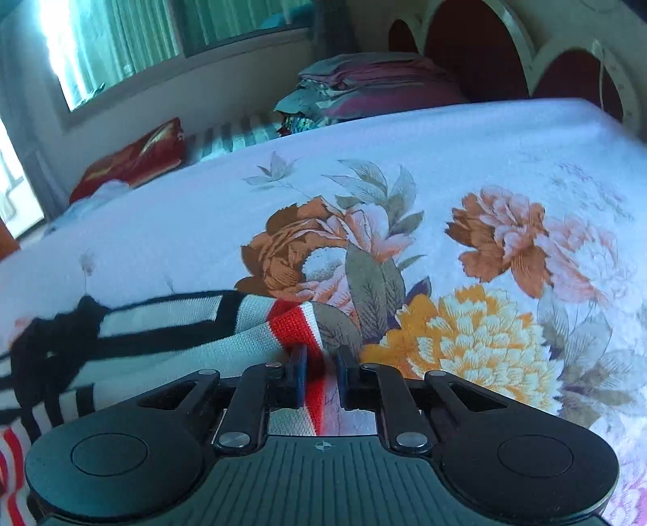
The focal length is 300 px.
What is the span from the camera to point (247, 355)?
0.146 metres

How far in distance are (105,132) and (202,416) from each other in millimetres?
1949

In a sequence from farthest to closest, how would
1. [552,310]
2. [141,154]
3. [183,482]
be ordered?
1. [141,154]
2. [552,310]
3. [183,482]

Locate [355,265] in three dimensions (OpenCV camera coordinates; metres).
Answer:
(0.021, -0.010, 0.206)

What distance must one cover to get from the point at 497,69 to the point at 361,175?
979mm

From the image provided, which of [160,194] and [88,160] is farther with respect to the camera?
[88,160]

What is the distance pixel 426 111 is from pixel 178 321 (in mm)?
397

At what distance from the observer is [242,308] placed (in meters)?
0.187

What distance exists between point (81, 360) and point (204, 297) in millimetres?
123

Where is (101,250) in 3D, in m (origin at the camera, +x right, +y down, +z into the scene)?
(-0.255, -0.034, 0.276)

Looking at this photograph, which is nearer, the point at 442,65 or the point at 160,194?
the point at 160,194

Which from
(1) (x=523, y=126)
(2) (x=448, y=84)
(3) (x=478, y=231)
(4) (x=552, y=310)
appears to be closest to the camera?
(4) (x=552, y=310)

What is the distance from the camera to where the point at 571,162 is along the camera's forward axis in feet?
0.840

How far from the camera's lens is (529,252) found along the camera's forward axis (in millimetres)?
186

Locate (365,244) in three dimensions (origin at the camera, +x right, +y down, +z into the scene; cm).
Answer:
(3.1, -2.6, 21.8)

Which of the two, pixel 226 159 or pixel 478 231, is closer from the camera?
pixel 478 231

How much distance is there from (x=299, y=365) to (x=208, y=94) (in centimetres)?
175.6

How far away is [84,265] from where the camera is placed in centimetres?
26.6

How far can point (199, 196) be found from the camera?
1.002 feet

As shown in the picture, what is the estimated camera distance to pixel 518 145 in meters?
0.282

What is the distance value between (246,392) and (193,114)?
1.781 meters

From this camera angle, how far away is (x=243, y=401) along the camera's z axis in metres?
0.072

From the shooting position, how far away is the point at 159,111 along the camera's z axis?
1322 millimetres
